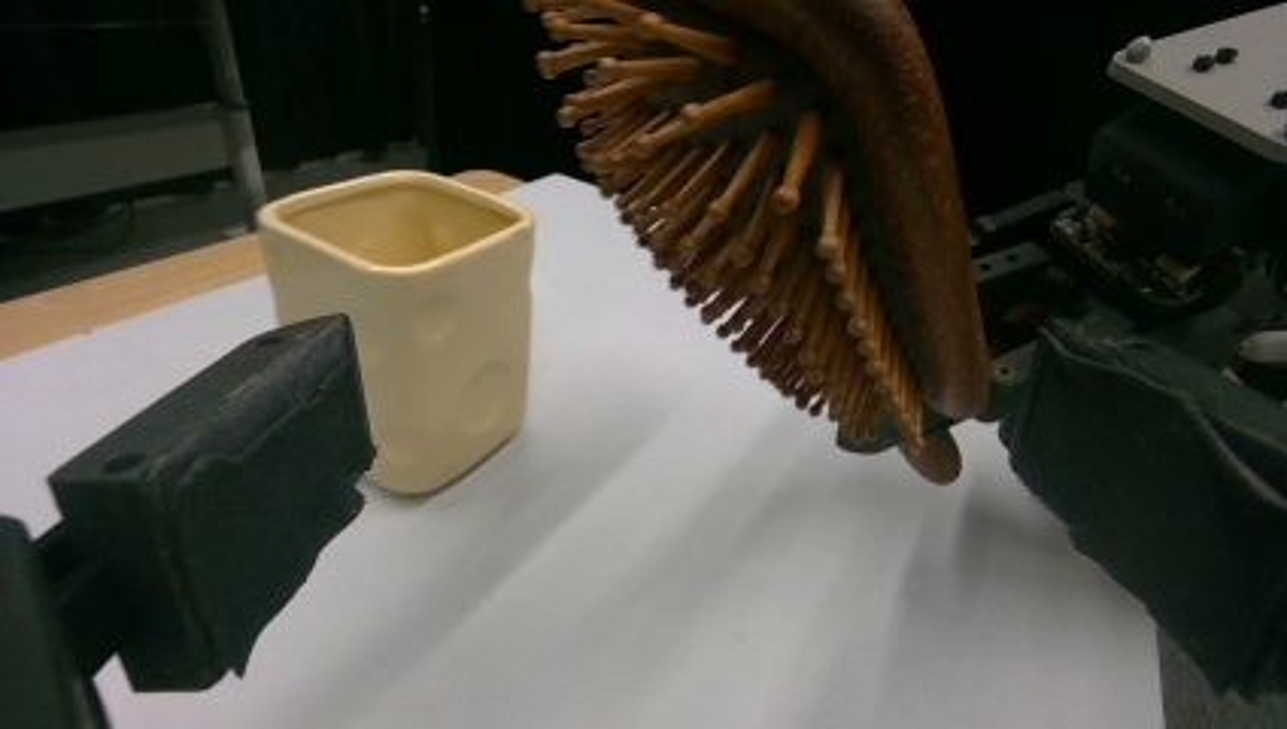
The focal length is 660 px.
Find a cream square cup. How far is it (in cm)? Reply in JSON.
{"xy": [396, 247], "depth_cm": 29.9}
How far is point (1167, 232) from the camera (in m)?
0.19
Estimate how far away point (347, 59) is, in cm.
217.8
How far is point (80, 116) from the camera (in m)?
1.65
